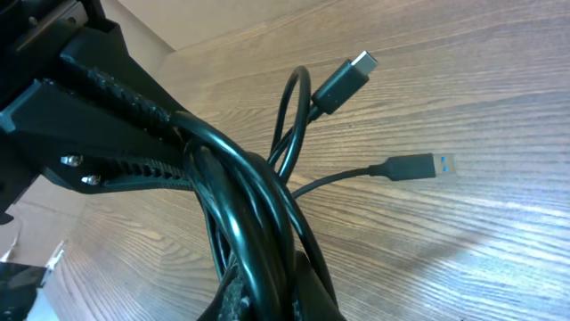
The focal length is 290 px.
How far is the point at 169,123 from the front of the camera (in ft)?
0.388

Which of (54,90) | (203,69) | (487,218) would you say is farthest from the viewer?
(203,69)

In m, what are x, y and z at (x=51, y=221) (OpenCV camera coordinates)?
(-0.652, 0.176, 0.807)

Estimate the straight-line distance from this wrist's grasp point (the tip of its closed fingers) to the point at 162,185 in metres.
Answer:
0.074

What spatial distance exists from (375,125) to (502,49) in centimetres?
16.4

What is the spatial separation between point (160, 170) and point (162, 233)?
50.3 centimetres

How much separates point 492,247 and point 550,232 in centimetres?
4.5

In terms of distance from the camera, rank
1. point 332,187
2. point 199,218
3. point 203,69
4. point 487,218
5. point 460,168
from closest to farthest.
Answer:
point 487,218, point 460,168, point 332,187, point 199,218, point 203,69

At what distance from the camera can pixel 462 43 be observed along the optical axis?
1.198ft

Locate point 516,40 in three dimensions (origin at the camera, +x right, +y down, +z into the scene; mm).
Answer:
(267, -135, 327)

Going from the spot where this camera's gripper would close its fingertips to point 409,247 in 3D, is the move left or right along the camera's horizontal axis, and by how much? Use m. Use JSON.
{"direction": "right", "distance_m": 0.133}

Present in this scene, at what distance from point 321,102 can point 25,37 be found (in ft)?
0.374

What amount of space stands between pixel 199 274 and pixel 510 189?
42.8 centimetres

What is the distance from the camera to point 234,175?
8.9 centimetres

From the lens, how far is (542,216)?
0.821 ft

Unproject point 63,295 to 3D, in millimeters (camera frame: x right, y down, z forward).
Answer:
(-539, 335, 704)

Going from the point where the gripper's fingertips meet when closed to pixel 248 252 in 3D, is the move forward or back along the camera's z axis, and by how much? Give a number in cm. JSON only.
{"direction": "back", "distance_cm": 2.5}

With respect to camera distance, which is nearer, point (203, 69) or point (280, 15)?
point (280, 15)

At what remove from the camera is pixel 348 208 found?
1.183 ft

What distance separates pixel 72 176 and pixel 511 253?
0.329 metres

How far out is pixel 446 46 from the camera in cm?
37.6

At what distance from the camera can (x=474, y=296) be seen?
0.254 metres

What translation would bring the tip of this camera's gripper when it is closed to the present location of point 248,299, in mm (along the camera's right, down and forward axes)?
(-7, -4, -32)

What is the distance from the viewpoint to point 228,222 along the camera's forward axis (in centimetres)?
7.5

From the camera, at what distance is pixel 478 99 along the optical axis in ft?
1.063

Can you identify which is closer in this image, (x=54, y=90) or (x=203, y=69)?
(x=54, y=90)

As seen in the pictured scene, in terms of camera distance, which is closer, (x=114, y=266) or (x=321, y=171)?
(x=321, y=171)
